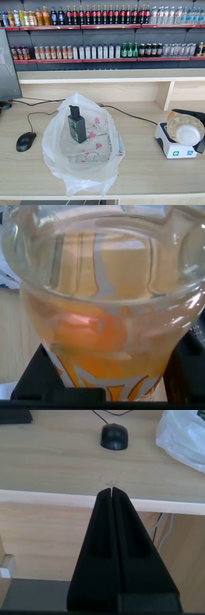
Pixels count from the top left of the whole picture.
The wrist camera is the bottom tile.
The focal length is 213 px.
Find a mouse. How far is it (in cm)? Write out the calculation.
Position in the image: (114, 436)
Endpoints: (101, 436), (127, 436)
Size in pixels = 127 - 101 = 26 px
True size: about 5.1 cm
Distance = focal length * true size / size in pixels = 213 * 5.1 / 26 = 41.8 cm
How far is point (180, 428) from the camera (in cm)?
35.5
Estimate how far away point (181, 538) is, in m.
0.769
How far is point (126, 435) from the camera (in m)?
0.415
